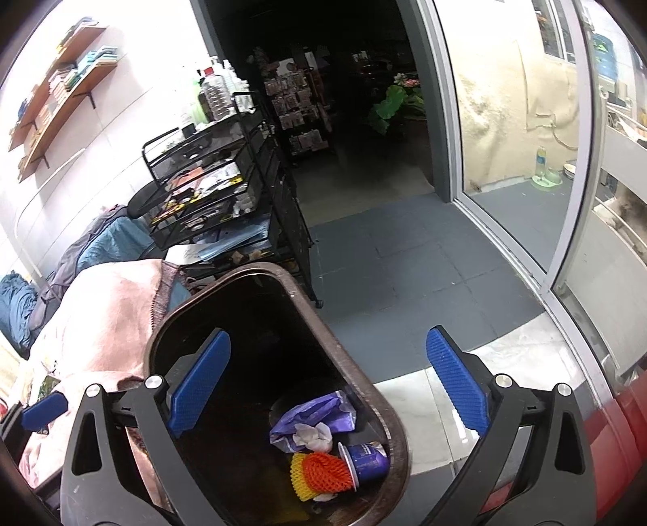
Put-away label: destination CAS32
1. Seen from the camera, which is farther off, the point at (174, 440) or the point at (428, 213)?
point at (428, 213)
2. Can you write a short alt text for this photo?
A gripper with its jaws open reaches over a dark bin holding a few pieces of rubbish, beside a black shelf cart and an open doorway.
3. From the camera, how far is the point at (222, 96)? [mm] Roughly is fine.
557
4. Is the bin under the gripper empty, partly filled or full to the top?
The bin is only partly filled, with a few items at the bottom.
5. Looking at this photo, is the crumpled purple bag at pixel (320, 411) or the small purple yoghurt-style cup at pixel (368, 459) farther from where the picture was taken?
crumpled purple bag
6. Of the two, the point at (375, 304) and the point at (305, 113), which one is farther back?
point at (305, 113)
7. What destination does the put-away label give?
The label gives the destination as CAS32.
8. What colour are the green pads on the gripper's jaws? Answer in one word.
Blue
